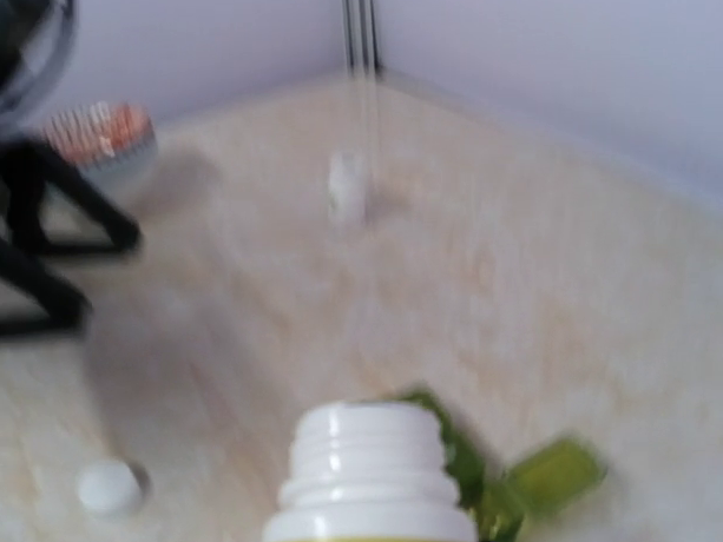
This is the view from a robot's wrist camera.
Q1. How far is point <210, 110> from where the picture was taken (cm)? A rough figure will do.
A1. Around 77 centimeters.

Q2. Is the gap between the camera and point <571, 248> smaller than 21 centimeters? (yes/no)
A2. No.

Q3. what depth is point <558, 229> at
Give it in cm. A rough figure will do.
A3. 45 centimeters or so.

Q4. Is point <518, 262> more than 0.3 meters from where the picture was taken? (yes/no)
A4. Yes.

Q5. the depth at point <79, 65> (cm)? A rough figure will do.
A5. Close to 64 centimeters.

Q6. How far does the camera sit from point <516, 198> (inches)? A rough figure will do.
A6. I'd say 19 inches.

